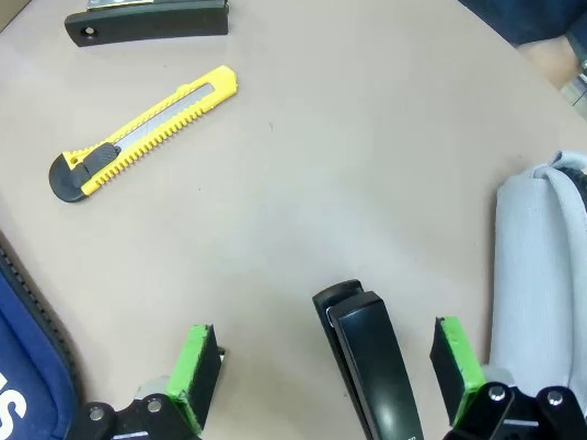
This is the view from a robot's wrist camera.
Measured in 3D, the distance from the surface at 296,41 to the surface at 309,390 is 0.245 meters.
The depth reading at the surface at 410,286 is 0.254 meters.
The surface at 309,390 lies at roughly 0.239 meters from the camera.
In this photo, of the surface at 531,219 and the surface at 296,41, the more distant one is the surface at 296,41.
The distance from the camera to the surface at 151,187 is 0.247 meters.
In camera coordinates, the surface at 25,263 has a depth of 0.232 meters.
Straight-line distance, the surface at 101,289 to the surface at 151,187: 0.075 meters.
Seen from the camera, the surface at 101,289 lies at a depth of 0.235 meters.
